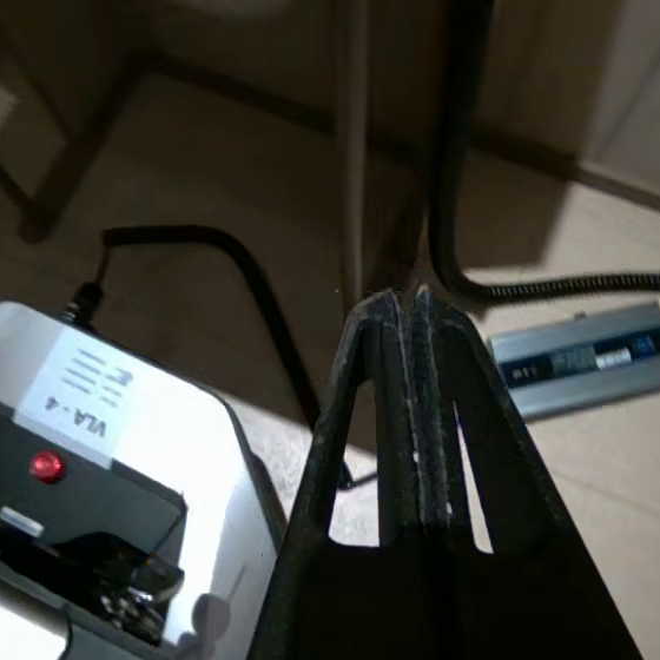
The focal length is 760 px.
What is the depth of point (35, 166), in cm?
103.8
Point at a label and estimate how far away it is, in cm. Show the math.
Position in the image: (73, 408)
Edges: (61, 439), (108, 346)
Size in pixels = sqrt((108 - 61)^2 + (439 - 346)^2) = 104 px
True size ≈ 9.3 cm
Depth = focal length * true size / size in pixels = 760 * 9.3 / 104 = 68.0 cm
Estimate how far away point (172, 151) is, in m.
1.04
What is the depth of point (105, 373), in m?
0.69
